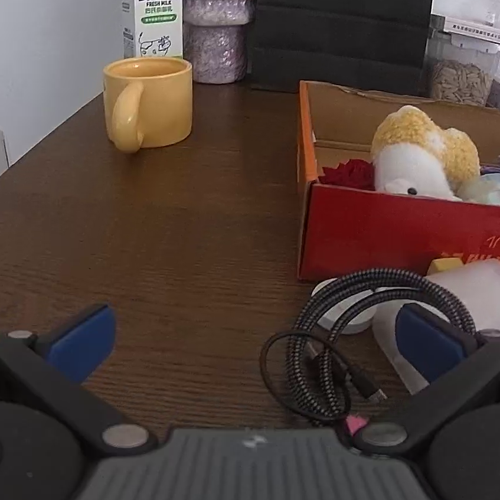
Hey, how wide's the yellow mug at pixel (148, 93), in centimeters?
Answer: roughly 9.1 cm
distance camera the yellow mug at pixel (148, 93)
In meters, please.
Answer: I'd estimate 0.412 m.
